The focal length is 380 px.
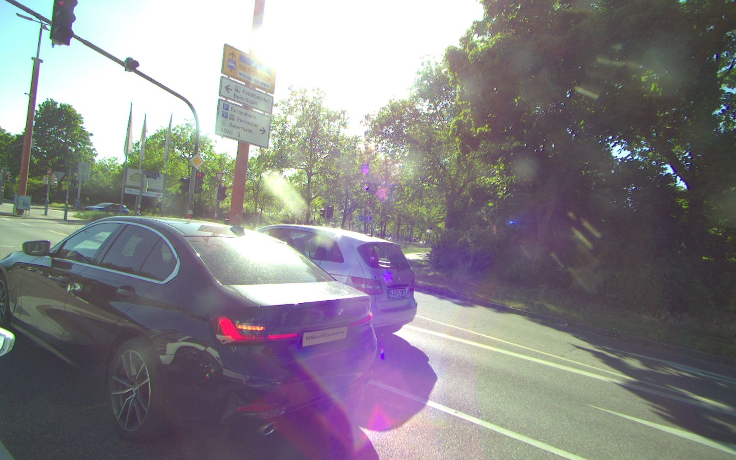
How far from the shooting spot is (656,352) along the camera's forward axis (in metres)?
8.15

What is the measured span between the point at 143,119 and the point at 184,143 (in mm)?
4024

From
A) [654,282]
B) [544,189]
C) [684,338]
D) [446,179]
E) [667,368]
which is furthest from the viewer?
[446,179]

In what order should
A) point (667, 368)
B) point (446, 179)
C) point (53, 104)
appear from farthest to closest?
point (53, 104) > point (446, 179) > point (667, 368)

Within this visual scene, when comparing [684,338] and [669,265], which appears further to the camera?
[669,265]

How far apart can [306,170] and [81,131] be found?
1699 inches

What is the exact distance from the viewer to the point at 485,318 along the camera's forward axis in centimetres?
944

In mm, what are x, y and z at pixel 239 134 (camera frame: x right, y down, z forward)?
(-4462, -3501, 12982)

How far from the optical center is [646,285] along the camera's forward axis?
36.9 feet

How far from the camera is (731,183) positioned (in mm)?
9123

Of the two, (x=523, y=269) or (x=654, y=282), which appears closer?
(x=654, y=282)

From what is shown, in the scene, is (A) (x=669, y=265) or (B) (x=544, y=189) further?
(B) (x=544, y=189)

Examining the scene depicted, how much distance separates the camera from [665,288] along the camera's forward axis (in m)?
10.9

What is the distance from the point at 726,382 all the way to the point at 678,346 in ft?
7.60

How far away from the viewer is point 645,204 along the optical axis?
1405 centimetres

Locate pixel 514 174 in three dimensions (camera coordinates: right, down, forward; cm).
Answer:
(464, -202, 1212)

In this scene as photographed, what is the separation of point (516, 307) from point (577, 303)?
8.09ft

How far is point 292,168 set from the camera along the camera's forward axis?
3363 centimetres

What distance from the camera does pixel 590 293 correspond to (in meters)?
12.0

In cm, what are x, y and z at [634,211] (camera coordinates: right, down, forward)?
(1072, -111, 1534)

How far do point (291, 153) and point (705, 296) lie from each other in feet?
97.1

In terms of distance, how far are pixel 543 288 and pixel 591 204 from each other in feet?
15.8

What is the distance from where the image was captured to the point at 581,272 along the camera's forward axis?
1270 cm
